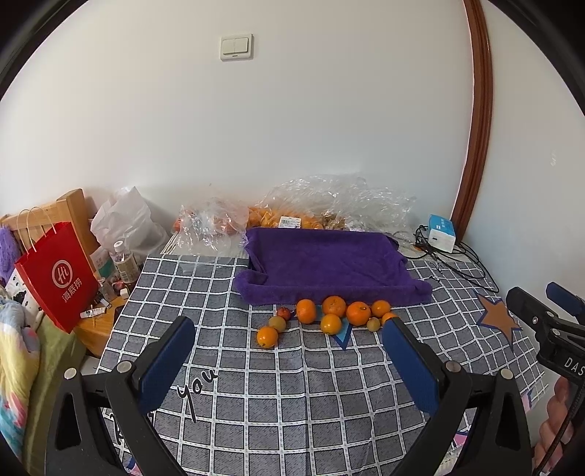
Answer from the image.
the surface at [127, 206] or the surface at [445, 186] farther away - the surface at [445, 186]
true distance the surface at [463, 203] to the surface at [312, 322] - 71.1 centimeters
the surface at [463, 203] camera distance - 61.6 centimeters
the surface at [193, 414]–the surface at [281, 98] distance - 69.6 centimeters
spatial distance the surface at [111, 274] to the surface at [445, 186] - 121.9 centimeters
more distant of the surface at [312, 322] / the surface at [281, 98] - the surface at [281, 98]
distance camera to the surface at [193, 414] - 21.5 centimeters
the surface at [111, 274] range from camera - 60.1 centimeters
